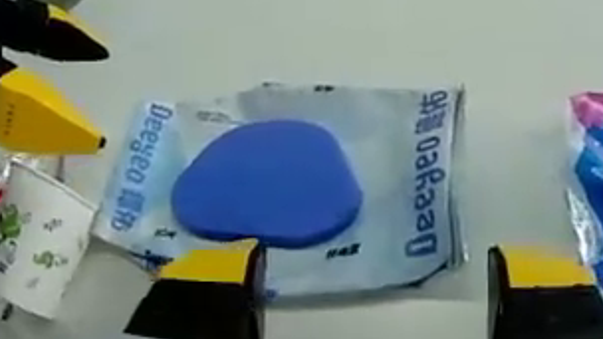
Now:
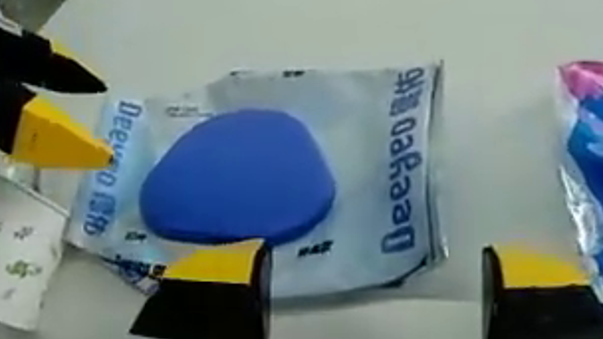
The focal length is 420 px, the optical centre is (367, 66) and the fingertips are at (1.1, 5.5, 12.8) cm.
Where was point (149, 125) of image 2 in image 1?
[179, 128]
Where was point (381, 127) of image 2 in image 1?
[407, 144]
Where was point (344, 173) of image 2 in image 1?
[370, 183]
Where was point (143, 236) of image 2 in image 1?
[173, 234]
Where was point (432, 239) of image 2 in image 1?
[454, 245]
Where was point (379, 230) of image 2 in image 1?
[404, 236]
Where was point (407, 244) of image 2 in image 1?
[430, 249]
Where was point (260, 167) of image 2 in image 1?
[291, 174]
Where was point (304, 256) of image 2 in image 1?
[332, 257]
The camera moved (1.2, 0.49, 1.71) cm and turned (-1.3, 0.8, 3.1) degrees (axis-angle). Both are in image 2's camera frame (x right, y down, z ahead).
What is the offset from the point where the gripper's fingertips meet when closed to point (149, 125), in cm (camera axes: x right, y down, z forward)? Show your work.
In image 1: (179, 128)
Lens distortion: too large to triangulate
Depth ≈ 23.3 cm
Right of the camera ≈ -13.5 cm
Down from the camera ≈ 3.7 cm
Offset = (right, down, depth) - fingertips = (-13.5, 3.7, 23.3) - (1.1, 5.5, 12.8) = (-14.6, -1.8, 10.5) cm
Between the fingers? no
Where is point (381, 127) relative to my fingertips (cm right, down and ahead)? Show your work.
In image 1: (407, 144)
Lens distortion: small
Corrected for the turn = (407, 144) rotated by (1.3, -0.8, -3.1) degrees = (405, 132)
Shift in x = 405 - 381 = 24 px
Pixels from centre = 405 - 367 = 38 px
Depth = (focal length * move right - pixels from centre * move ahead) / shift = (420 * 1.2 - 38 * 1.71) / 24 = (504 - 64.98) / 24 = 439.02 / 24 = 18.3 cm
Right of the camera = (x - centre x) * depth / focal length = (381 - 367) * 18.3 / 420 = 0.6 cm
Down from the camera = (y - centre y) * depth / focal length = (127 - 66) * 18.3 / 420 = 2.7 cm
Offset = (right, down, depth) - fingertips = (0.6, 2.7, 18.3) - (1.1, 5.5, 12.8) = (-0.5, -2.8, 5.5) cm
Between the fingers? no
